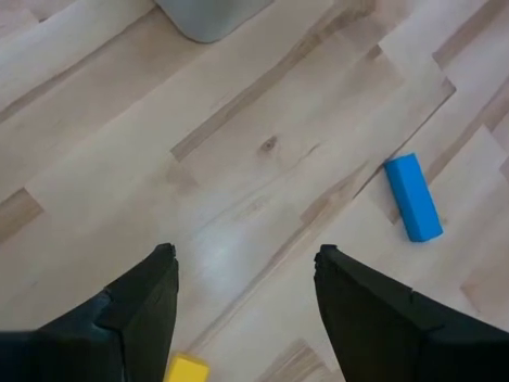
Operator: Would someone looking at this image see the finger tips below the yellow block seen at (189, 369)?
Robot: No.
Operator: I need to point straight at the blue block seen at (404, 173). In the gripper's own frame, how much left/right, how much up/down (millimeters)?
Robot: Right by 152mm / down by 27mm.
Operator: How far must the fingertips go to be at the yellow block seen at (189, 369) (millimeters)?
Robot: 164mm.
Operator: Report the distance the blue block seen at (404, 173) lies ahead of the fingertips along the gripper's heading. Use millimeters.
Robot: 196mm.
